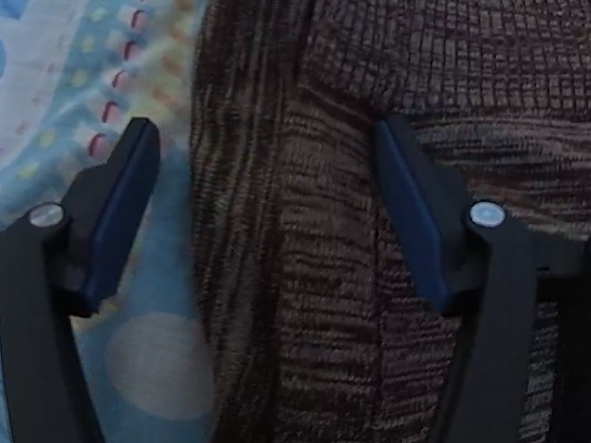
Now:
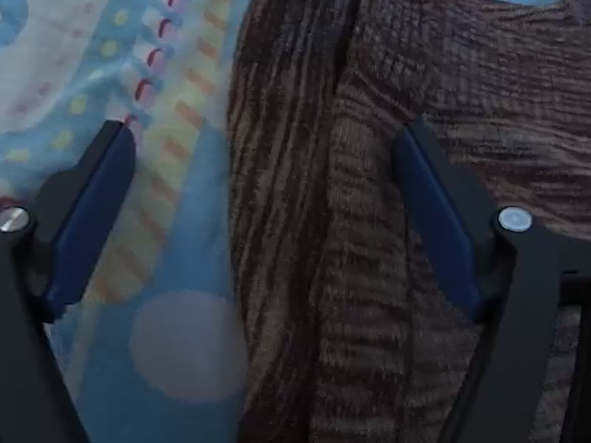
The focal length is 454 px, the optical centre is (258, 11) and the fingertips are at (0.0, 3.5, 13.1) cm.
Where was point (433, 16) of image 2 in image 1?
[401, 10]
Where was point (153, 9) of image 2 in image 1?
[118, 31]
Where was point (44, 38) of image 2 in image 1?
[21, 79]
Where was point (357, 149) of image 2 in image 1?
[309, 166]
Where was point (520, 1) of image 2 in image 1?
out of view
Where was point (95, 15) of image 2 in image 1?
[65, 48]
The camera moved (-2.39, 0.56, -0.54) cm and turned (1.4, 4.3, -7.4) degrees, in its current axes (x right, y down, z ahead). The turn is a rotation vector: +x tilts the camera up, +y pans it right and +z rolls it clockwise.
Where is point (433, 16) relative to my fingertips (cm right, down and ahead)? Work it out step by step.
Match in image 1: (401, 10)
Lens distortion: small
Without the rotation = (401, 10) rotated by (-1.4, -4.3, 7.4) degrees = (363, 37)
Parallax in x = 363 − 433 = -70 px
Pixels from centre = 363 − 258 = 105 px
Depth = (focal length × move right − pixels from centre × move ahead) / parallax = (454 × (-2.39) − 105 × (-0.54)) / (-70) = (-1085.06 − (-56.7)) / (-70) = -1028.36 / (-70) = 14.7 cm
Right of the camera ≈ 6.0 cm
Down from the camera ≈ 0.2 cm
Offset = (right, down, depth) − fingertips = (6.0, 0.2, 14.7) − (0.0, 3.5, 13.1) = (6.0, -3.3, 1.6) cm
Between the fingers? no
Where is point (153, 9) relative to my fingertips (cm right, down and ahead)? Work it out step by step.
Match in image 1: (118, 31)
Lens distortion: small
Without the rotation = (118, 31) rotated by (-1.4, -4.3, 7.4) degrees = (77, 22)
Parallax in x = 77 − 153 = -76 px
Pixels from centre = 77 − 258 = -181 px
Depth = (focal length × move right − pixels from centre × move ahead) / parallax = (454 × (-2.39) − (-181) × (-0.54)) / (-76) = (-1085.06 − 97.74) / (-76) = -1182.8 / (-76) = 15.6 cm
Right of the camera = (x − centre x) × depth / focal length = (153 − 258) × 15.6 / 454 = -3.6 cm
Down from the camera = (y − centre y) × depth / focal length = (9 − 11) × 15.6 / 454 = -0.1 cm
Offset = (right, down, depth) − fingertips = (-3.6, -0.1, 15.6) − (0.0, 3.5, 13.1) = (-3.6, -3.6, 2.5) cm
Between the fingers? no
